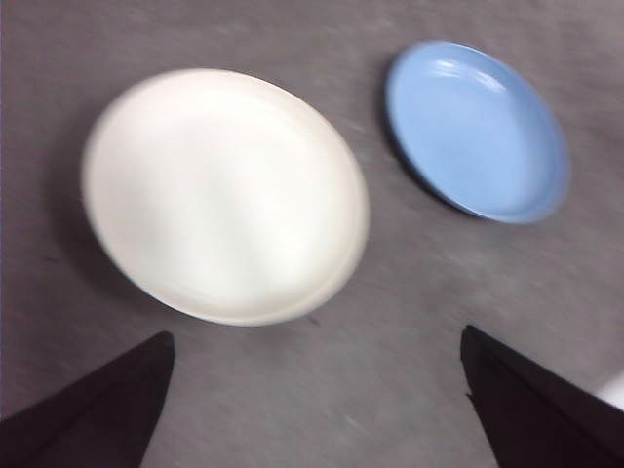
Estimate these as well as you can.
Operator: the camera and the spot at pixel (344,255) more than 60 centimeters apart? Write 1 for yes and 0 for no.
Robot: 0
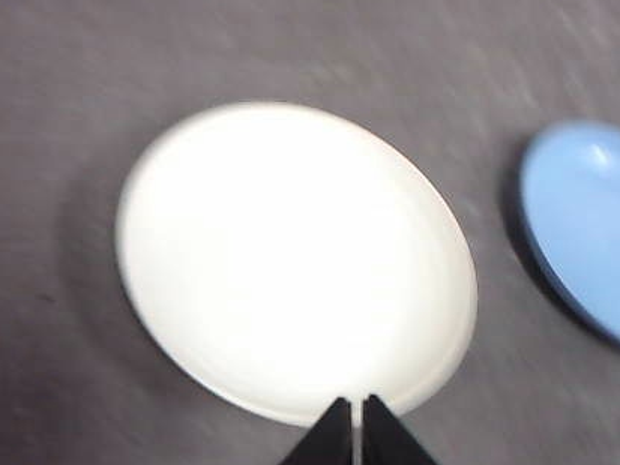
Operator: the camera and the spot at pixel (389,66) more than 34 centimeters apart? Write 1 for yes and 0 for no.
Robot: 1
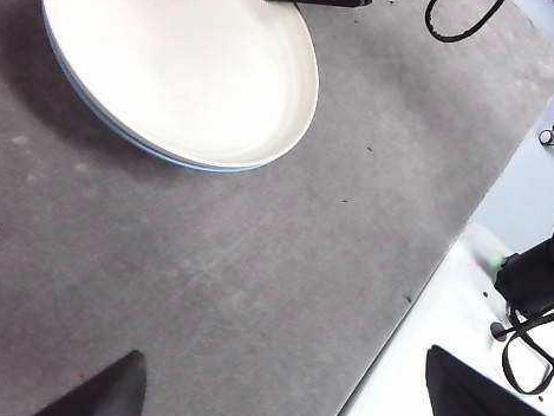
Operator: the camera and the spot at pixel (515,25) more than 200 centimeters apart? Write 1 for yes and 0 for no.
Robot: 0
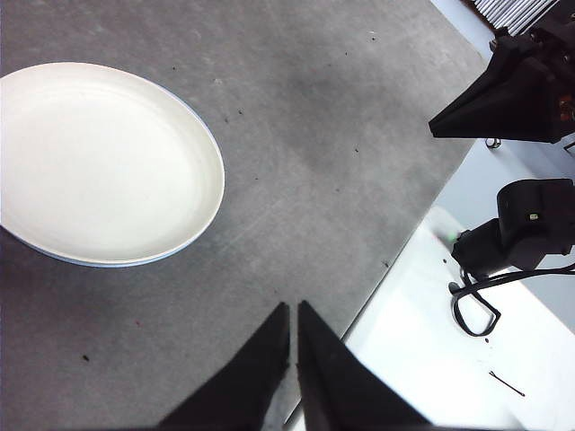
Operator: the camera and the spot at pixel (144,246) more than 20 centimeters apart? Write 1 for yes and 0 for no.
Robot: 1
